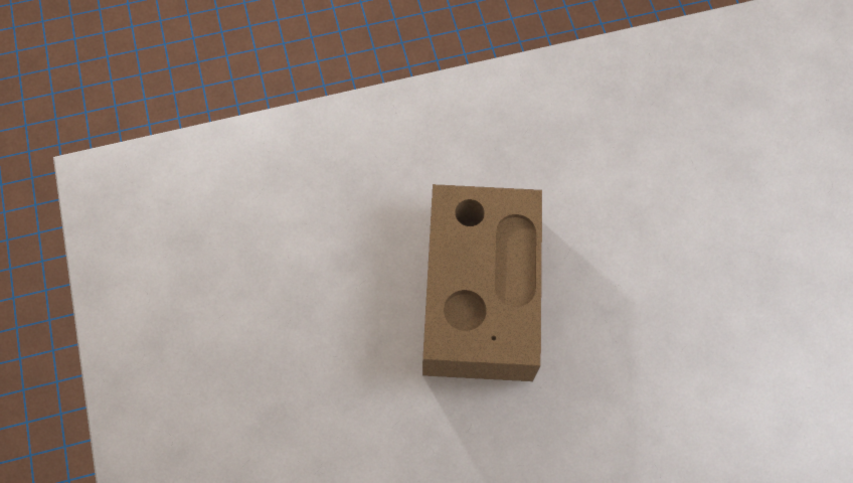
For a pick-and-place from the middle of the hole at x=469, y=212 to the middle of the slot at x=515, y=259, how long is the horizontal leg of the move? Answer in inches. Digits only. 2.6
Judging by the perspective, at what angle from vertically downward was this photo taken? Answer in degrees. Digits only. 21
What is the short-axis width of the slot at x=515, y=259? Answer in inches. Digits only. 1.6
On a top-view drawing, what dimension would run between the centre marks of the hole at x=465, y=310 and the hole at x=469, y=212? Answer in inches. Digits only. 4.0
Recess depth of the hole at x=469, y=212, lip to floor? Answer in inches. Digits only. 2.3
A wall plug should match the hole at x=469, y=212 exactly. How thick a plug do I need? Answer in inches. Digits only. 1.2
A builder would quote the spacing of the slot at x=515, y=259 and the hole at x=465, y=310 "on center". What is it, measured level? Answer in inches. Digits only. 2.9
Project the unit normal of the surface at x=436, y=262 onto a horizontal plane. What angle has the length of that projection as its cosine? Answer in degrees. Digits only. 90
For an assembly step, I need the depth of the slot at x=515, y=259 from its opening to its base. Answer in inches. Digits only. 0.3
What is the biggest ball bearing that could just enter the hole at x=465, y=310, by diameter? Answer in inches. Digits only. 1.6
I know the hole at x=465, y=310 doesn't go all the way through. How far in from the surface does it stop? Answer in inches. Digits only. 0.5
